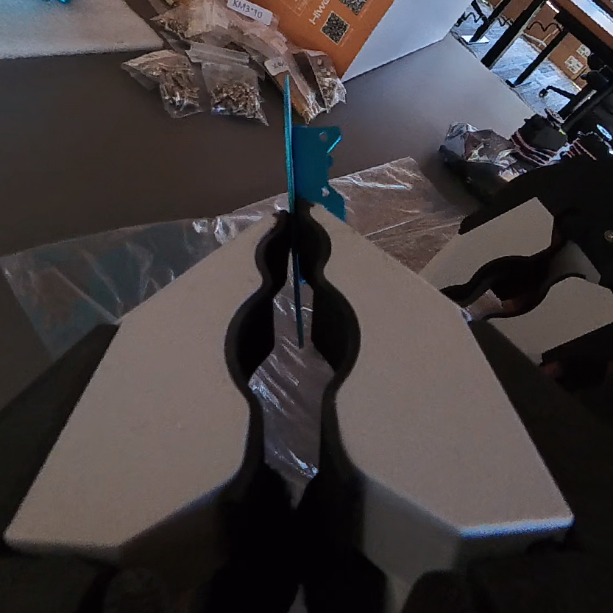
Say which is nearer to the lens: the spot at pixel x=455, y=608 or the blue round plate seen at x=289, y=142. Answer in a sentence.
Between the spot at pixel x=455, y=608 and the blue round plate seen at x=289, y=142, the one that comes first in depth is the spot at pixel x=455, y=608.
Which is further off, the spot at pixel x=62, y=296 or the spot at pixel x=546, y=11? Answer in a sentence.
Of the spot at pixel x=62, y=296 and the spot at pixel x=546, y=11, the one farther from the camera is the spot at pixel x=546, y=11.
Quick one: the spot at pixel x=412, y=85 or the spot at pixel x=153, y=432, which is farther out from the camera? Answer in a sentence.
Of the spot at pixel x=153, y=432 and the spot at pixel x=412, y=85, the camera is farther from the spot at pixel x=412, y=85.
